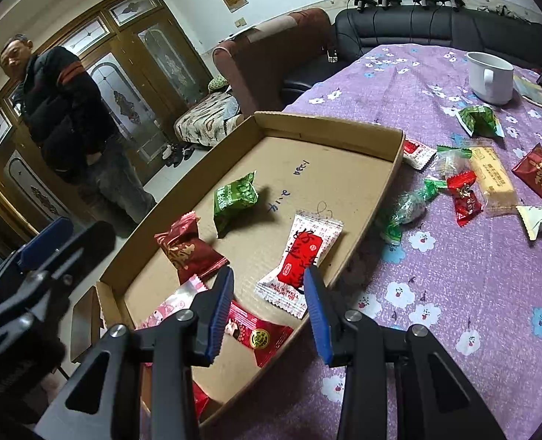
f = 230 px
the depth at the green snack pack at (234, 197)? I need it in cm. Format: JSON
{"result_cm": 20.0}
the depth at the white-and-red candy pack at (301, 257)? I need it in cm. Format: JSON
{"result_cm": 15.4}
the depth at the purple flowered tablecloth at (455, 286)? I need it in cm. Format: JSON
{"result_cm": 11.1}
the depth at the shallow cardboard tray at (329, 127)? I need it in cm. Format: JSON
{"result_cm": 22.3}
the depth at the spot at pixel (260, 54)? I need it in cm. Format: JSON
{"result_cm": 104.1}
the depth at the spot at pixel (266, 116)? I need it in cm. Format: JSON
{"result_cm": 27.6}
